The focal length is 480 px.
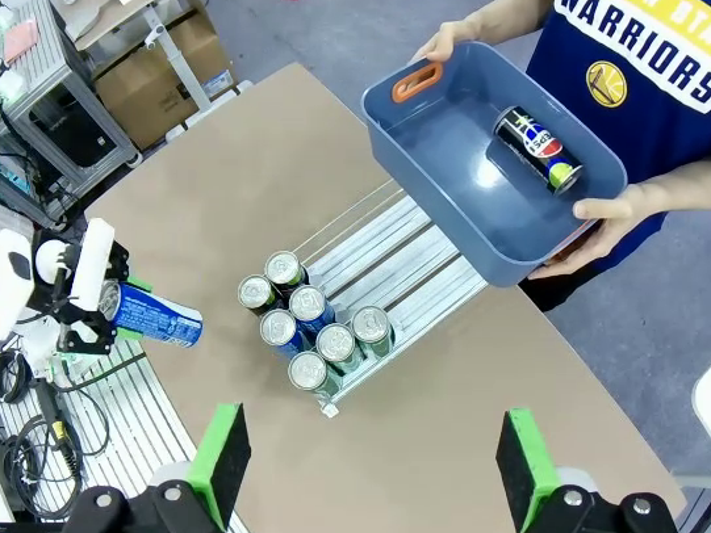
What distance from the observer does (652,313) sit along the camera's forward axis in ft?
5.152

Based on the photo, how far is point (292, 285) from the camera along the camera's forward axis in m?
0.699

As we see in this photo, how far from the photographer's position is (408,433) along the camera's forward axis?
0.700 m

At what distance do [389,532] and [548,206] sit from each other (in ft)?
1.730

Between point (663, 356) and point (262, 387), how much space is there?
5.011 feet

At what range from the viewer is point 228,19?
7.788ft

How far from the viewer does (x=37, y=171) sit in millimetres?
1906

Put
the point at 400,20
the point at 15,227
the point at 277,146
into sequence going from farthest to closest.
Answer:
the point at 400,20
the point at 277,146
the point at 15,227

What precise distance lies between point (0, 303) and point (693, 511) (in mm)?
2031

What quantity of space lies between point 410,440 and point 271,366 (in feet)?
0.849

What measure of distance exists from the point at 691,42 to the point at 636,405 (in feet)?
4.837

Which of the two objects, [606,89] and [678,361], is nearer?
[606,89]

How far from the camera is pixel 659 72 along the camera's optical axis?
1.492ft

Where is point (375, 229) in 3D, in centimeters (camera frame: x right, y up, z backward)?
(3.4, 6.6, -82.8)

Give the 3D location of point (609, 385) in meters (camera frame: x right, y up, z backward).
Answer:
(0.921, -0.426, -1.512)

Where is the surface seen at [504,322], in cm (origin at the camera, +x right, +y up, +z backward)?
(24.2, -9.0, -74.4)

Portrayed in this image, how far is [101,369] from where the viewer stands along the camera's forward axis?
951 mm

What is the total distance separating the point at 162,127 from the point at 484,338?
1932 millimetres

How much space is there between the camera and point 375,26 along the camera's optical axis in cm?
218.7

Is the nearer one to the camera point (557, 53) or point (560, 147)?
point (560, 147)

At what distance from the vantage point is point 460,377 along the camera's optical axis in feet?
2.365

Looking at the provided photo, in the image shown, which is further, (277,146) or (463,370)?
(277,146)

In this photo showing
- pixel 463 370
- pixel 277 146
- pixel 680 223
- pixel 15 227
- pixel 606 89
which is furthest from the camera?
pixel 680 223
